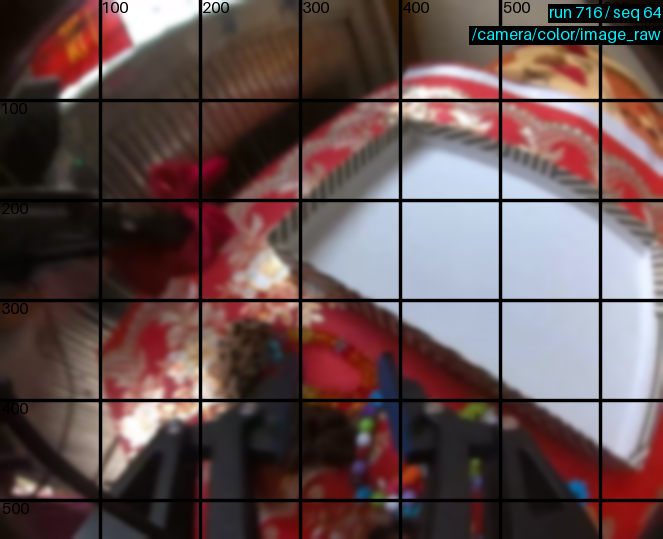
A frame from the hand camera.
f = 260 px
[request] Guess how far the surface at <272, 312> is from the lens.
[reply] From the lens, the surface at <272, 312> is about 20.1 cm away.
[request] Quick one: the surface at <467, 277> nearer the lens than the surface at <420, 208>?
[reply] yes
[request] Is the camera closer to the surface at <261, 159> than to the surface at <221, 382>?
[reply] no
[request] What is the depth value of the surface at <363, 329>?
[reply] The distance between the lens and the surface at <363, 329> is 17.3 cm.
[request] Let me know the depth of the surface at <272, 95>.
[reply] Seen from the camera, the surface at <272, 95> lies at a depth of 37.5 cm.
